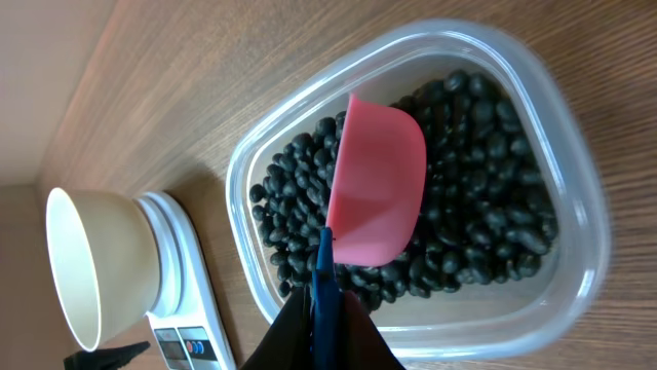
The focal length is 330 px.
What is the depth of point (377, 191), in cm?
13.4
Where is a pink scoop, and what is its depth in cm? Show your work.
Position in the image: (377, 189)
Opposite edges: (364, 265), (391, 108)
Apparent span = sqrt((391 - 364)**2 + (265 - 108)**2) = 159 px
Actual span ~ 6.7 cm
Distance from the camera = focal length * actual span / apparent span = 330 * 6.7 / 159 = 13.9 cm
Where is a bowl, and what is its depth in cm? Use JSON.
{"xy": [491, 322], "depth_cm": 11.1}
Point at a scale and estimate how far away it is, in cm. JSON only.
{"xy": [183, 313], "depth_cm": 35.8}
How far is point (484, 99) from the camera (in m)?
0.128
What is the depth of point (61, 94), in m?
0.576
